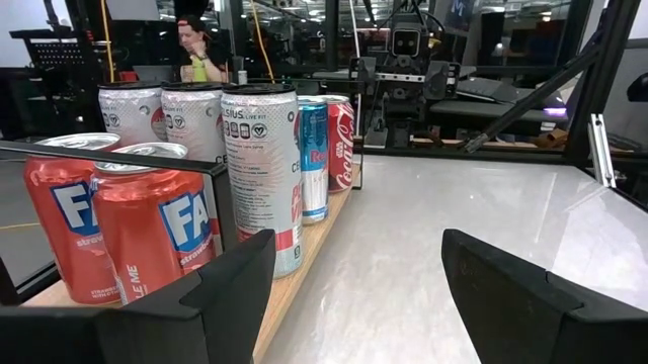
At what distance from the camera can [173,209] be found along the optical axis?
0.19 metres

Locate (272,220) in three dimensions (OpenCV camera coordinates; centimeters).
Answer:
(-4.2, 2.8, 25.6)

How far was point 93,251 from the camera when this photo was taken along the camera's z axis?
23.0 centimetres

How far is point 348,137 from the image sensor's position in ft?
1.41

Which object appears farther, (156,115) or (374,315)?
(374,315)

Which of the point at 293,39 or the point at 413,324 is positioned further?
the point at 293,39

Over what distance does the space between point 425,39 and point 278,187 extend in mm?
426

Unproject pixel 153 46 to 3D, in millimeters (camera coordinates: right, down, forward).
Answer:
(-1627, -1311, 3047)

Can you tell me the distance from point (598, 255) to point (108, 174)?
0.50m

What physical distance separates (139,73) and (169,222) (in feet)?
9.60

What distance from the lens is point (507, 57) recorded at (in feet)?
11.20

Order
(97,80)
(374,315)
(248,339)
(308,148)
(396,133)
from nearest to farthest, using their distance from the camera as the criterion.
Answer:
(248,339)
(374,315)
(308,148)
(396,133)
(97,80)

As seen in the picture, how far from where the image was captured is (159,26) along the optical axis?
10.046ft

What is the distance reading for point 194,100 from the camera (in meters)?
0.25

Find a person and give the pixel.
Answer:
(192, 46)

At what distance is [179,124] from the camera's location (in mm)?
255

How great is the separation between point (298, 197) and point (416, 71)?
387mm

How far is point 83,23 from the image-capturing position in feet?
6.63
